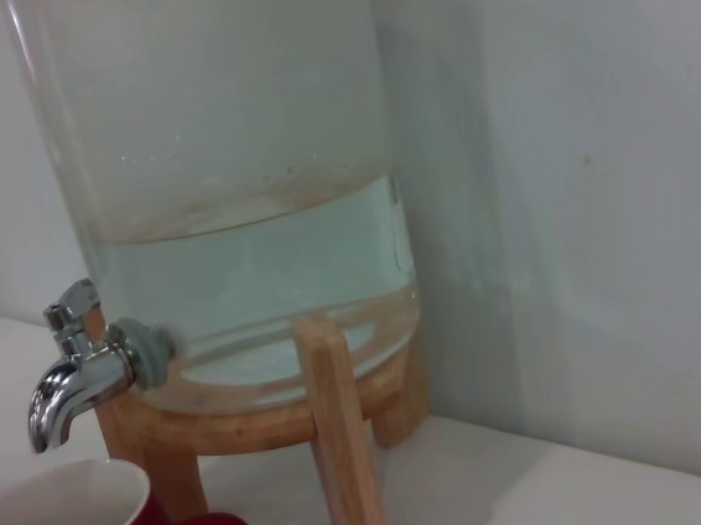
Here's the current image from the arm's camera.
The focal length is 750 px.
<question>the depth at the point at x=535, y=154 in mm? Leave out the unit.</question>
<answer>384</answer>
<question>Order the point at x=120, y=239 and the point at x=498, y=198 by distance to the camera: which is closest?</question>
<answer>point at x=120, y=239</answer>
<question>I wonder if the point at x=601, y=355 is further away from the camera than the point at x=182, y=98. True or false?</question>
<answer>true</answer>
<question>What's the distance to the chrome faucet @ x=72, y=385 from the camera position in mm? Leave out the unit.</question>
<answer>301</answer>
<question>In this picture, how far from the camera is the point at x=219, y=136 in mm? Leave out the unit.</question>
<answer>293</answer>
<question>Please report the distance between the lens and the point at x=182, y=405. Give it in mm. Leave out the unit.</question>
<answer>322</answer>
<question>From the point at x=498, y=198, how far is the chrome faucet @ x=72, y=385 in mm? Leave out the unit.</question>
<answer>234</answer>
